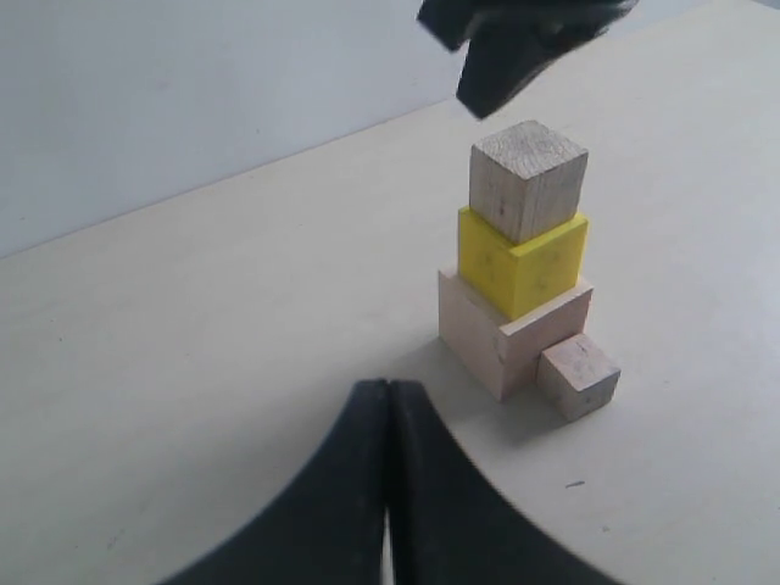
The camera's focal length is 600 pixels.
**Question:** How far does the tiny wood cube at (x=578, y=377) lie from the point of view of this shot? Tell me briefly.
**Answer:** Roughly 41.9 centimeters from the viewpoint.

**Question:** Report the depth value at the yellow cube at (x=518, y=277). Tell me briefly.
**Answer:** 37.3 centimeters from the camera.

**Question:** Planning a pinch grasp: is the tiny wood cube at (x=578, y=377) narrower than the 8 centimeters finger gap? (Y/N)
**Answer:** Y.

**Question:** Give me the range from the camera to the large pale wood cube at (x=496, y=347). Tell me briefly.
**Answer:** Around 41.7 centimeters.

